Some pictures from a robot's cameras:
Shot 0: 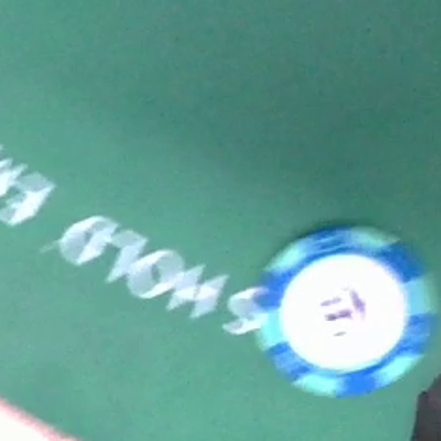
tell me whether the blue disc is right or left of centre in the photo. right
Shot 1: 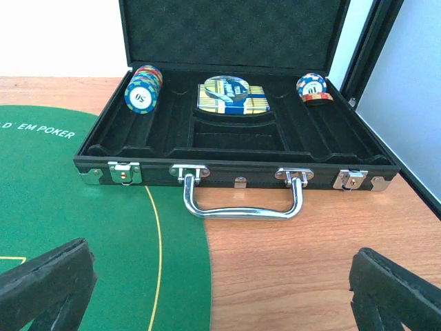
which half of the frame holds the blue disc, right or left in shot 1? right
